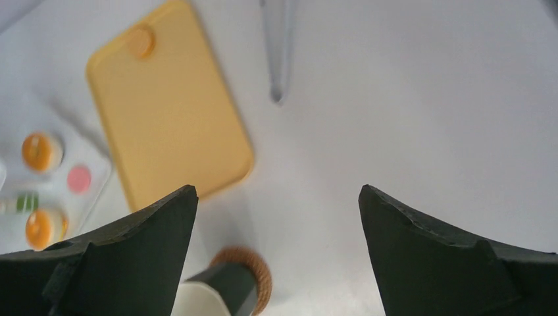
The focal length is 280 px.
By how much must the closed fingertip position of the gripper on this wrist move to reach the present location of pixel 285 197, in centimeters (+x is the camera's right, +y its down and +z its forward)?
(0.7, 3.6, 23.1)

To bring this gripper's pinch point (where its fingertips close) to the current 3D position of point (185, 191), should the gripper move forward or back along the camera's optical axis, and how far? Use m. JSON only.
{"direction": "back", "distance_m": 0.019}

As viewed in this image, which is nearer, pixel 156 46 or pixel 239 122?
pixel 239 122

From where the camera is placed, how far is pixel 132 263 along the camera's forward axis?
83mm

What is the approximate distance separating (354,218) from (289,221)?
0.277ft

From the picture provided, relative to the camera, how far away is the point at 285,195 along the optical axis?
38.1 cm

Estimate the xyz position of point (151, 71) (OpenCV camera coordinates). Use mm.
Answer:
(-206, -137, 447)

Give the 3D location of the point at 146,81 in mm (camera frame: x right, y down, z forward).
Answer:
(-215, -121, 449)

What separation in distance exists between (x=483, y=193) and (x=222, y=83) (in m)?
0.36

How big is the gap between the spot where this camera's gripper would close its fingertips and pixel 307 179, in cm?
22.7

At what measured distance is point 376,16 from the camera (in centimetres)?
35.8

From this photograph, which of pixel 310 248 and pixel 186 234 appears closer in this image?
pixel 186 234

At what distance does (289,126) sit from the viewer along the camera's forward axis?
1.255 ft

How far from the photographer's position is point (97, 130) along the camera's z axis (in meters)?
0.47

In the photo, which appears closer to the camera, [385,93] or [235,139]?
[385,93]

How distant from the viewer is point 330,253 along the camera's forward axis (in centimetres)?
36.1

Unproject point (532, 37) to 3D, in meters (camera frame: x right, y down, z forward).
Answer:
(0.278, -0.134, 0.311)

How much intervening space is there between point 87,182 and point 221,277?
319 mm

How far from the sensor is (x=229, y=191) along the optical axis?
40.3 cm

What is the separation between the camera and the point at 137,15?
46.2cm

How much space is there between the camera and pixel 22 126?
0.52 m

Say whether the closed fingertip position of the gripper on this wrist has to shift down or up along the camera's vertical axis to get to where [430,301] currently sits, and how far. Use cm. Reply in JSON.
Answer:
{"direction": "down", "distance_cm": 2.4}

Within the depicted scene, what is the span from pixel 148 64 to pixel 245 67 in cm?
16.9

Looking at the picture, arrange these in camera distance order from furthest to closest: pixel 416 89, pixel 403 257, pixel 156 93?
pixel 156 93
pixel 416 89
pixel 403 257

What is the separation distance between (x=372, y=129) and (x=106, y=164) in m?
0.41

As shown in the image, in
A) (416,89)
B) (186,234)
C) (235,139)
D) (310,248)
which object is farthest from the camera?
(235,139)

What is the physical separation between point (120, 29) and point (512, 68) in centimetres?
56.4
